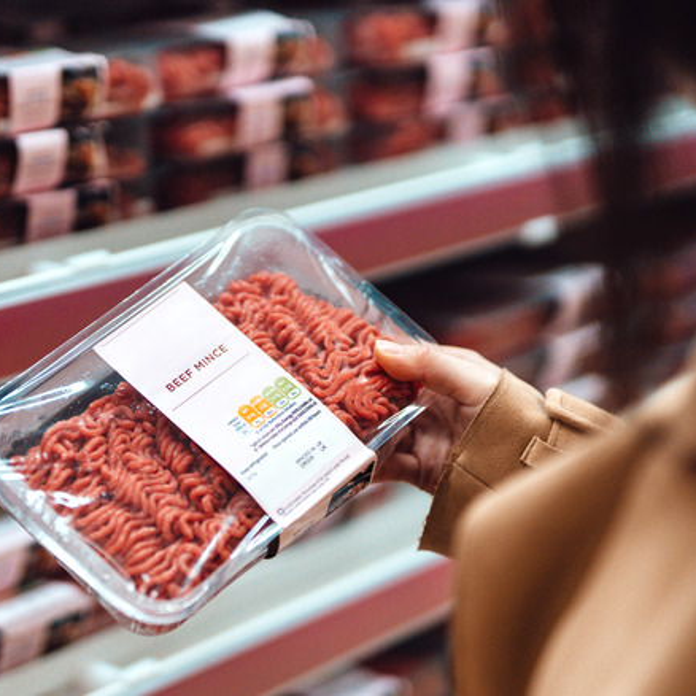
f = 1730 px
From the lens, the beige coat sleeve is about 38.4 inches away.
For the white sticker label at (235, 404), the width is 2.3 inches.
